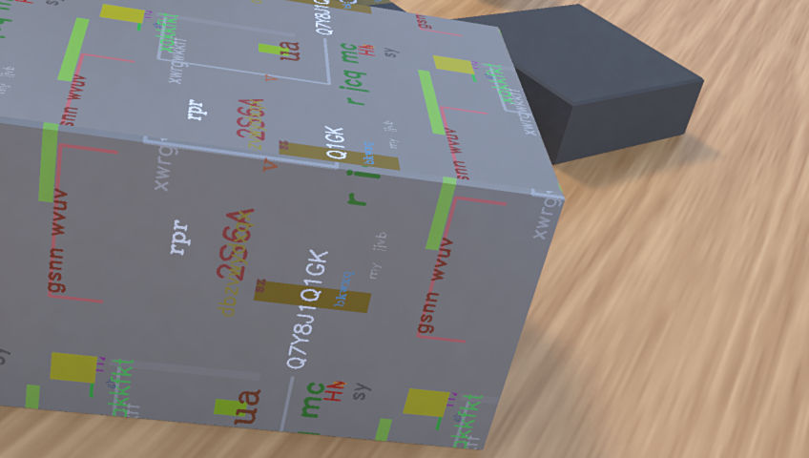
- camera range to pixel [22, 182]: 208 mm
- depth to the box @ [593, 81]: 372 mm
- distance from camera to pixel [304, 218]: 217 mm
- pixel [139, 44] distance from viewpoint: 234 mm
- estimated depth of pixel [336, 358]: 235 mm
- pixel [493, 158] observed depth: 225 mm
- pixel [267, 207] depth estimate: 215 mm
